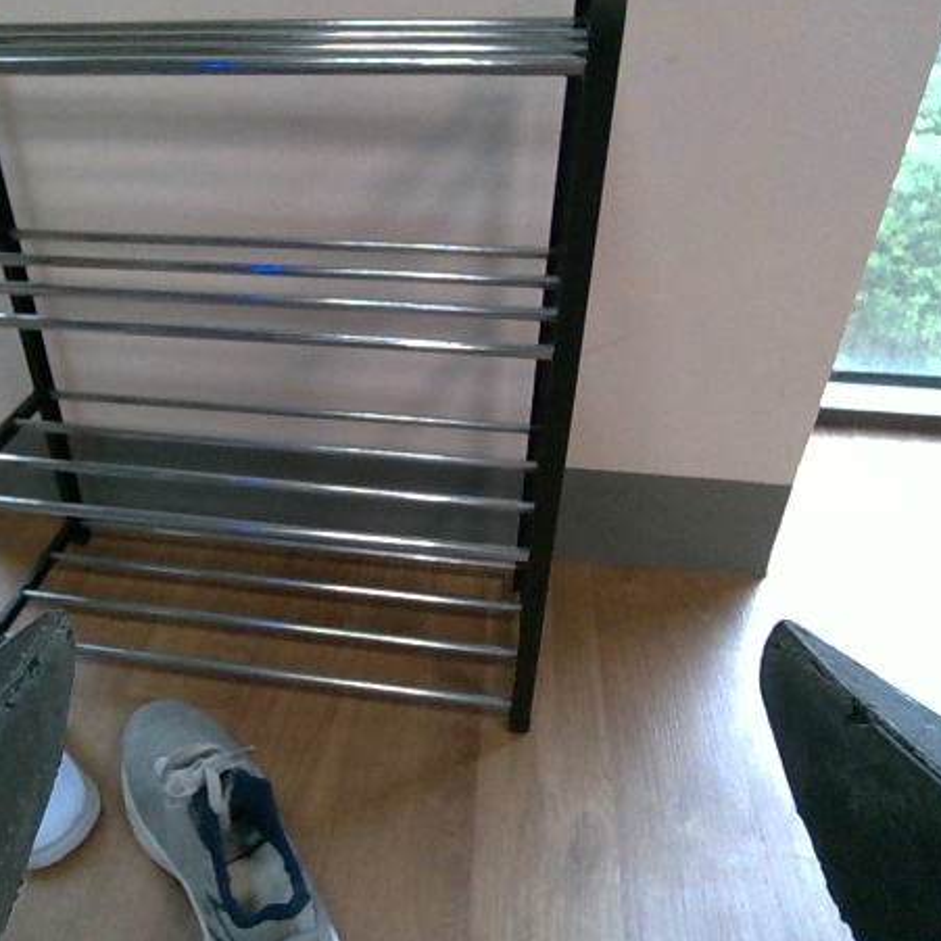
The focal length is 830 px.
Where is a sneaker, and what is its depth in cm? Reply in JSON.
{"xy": [215, 843], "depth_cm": 59.9}
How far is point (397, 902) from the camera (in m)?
0.613
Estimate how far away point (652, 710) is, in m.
0.747
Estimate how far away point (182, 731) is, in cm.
69.0
